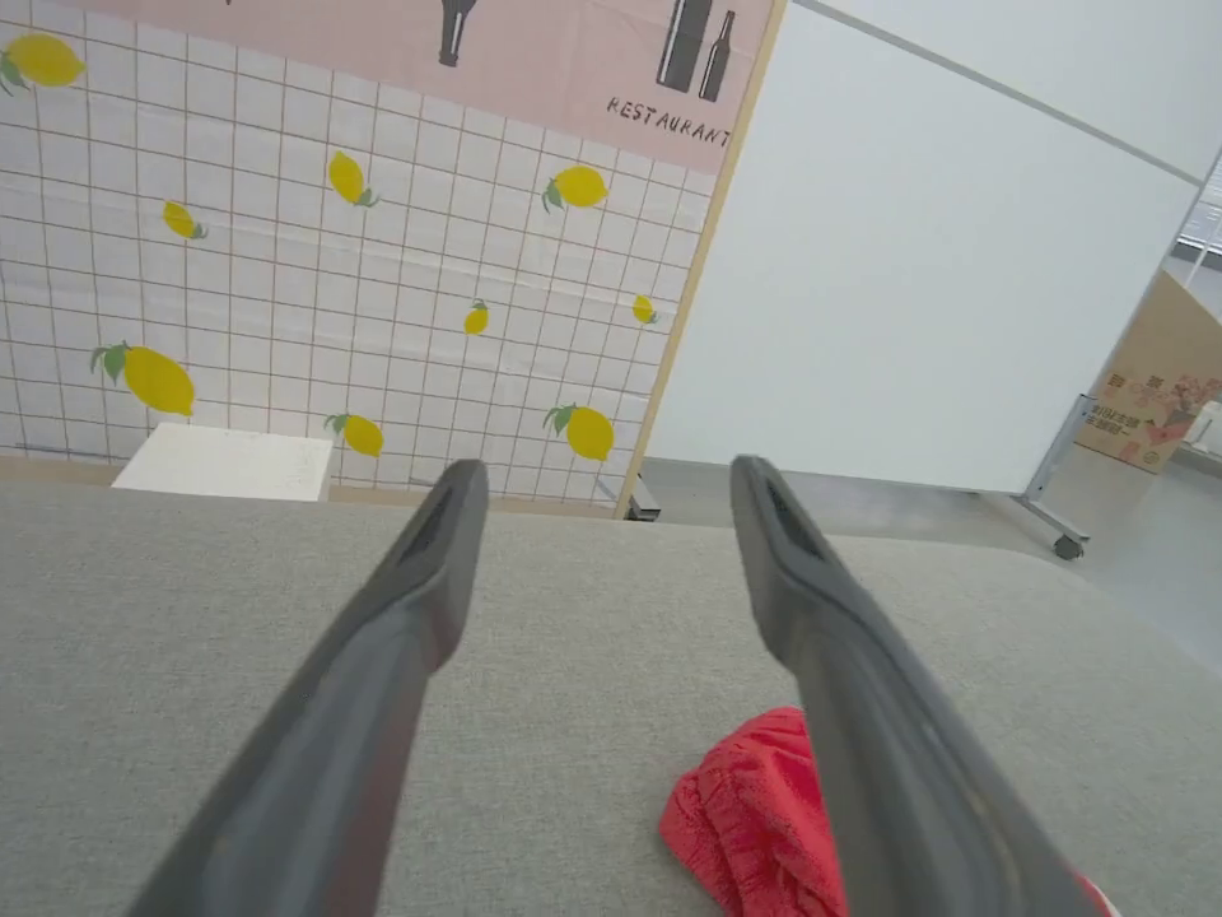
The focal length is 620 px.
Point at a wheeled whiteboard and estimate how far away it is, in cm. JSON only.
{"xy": [945, 231], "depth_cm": 112.6}
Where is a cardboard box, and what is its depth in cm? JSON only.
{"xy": [1181, 361], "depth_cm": 230.8}
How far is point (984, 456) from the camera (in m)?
1.427
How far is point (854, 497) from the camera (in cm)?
140.6
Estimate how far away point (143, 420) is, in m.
0.813
